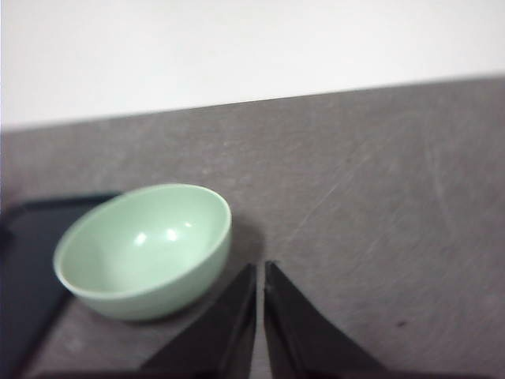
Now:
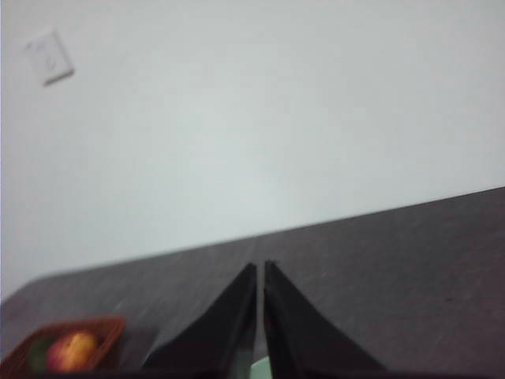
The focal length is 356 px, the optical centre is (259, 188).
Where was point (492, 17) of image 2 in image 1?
out of view
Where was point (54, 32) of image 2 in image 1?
out of view
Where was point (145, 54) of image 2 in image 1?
out of view
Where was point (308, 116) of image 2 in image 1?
out of view
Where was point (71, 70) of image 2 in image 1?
out of view
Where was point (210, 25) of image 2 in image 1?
out of view
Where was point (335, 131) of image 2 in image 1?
out of view
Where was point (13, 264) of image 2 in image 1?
out of view
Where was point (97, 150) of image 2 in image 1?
out of view
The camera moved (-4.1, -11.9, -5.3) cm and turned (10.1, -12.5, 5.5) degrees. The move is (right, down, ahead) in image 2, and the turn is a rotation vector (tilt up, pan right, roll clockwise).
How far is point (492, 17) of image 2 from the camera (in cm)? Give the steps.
In image 1: out of view, so can't triangulate
Estimated depth ≈ 59.5 cm
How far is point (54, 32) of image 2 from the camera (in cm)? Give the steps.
In image 1: out of view, so can't triangulate
Estimated depth ≈ 75.6 cm
